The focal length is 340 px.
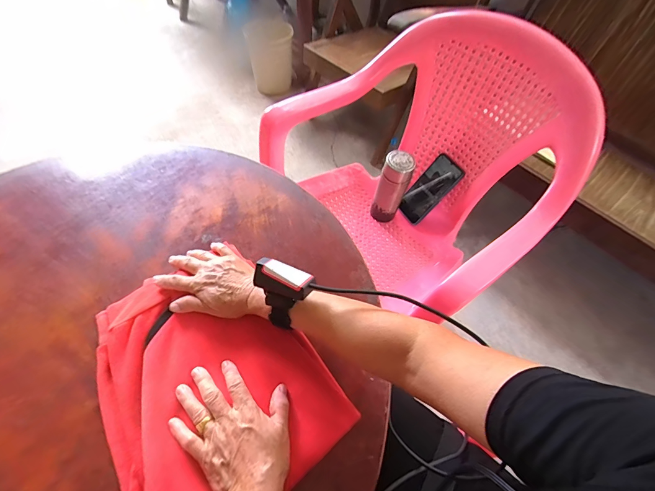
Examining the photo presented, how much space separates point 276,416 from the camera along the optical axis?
0.383 metres

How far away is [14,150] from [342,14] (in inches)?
54.42

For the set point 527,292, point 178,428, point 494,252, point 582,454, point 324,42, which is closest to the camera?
point 582,454

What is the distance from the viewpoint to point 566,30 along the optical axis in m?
1.083

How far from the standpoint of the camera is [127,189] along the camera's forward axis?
2.012 feet

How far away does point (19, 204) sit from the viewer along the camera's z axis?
58.0cm

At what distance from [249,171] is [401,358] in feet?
1.497

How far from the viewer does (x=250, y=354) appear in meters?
0.435

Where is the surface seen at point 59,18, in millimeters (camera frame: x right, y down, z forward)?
(-1486, -1258, 1911)

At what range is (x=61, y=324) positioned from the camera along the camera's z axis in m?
0.472

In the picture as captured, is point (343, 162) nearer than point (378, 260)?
No

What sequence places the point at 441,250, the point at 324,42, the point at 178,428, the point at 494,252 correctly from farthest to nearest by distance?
the point at 324,42, the point at 441,250, the point at 494,252, the point at 178,428

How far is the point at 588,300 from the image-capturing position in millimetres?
1023

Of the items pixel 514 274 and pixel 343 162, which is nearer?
pixel 514 274

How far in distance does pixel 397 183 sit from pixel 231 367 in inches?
18.76

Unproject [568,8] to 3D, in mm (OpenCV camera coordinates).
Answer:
(702, -689, 1002)

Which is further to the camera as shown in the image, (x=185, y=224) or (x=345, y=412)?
(x=185, y=224)

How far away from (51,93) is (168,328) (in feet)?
5.572

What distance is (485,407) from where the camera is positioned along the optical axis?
26.9 cm

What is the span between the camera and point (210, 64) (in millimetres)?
1730

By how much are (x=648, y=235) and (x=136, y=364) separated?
112.8 centimetres

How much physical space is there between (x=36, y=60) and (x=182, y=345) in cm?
203.7

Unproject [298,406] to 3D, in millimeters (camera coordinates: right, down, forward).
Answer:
(-35, 190, 406)
